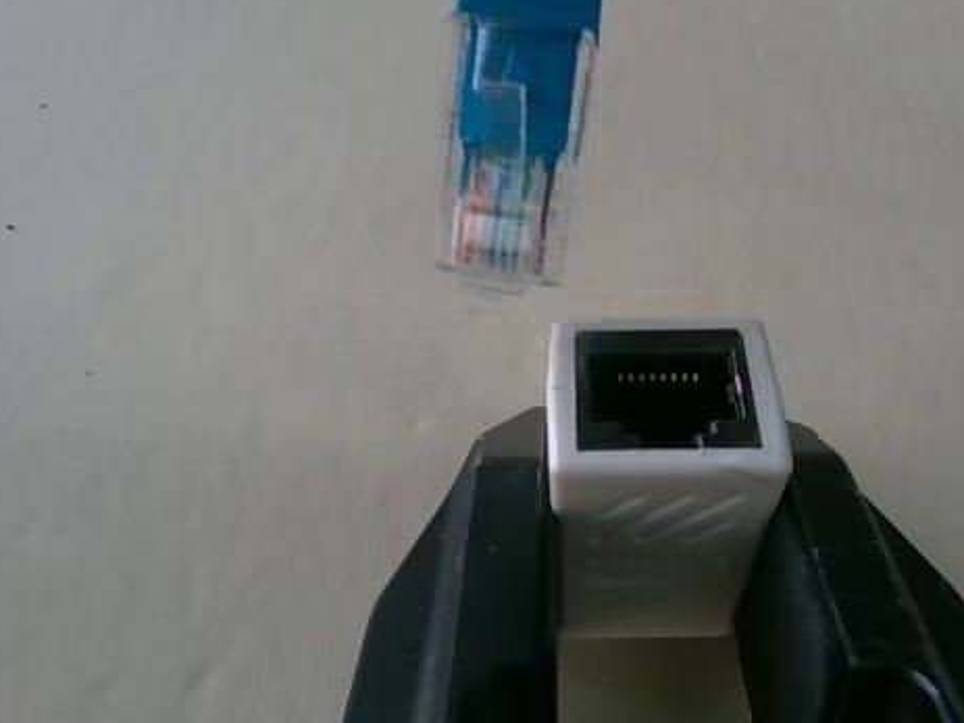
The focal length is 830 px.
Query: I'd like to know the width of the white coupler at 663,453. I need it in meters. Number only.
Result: 0.020
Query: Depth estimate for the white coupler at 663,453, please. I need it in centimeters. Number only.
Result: 7.0
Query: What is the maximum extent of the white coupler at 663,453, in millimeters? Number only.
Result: 32
